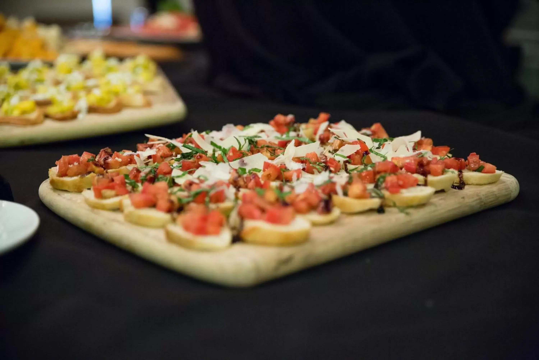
Measure the toasted bread slice located at (276, 232) for me, longest side.

End to end, the toasted bread slice located at (276, 232) spans about 6.0cm.

What is the longest measurement of the shaved parmesan cheese located at (169, 141)?

Along its longest axis, the shaved parmesan cheese located at (169, 141) measures 5.3cm.

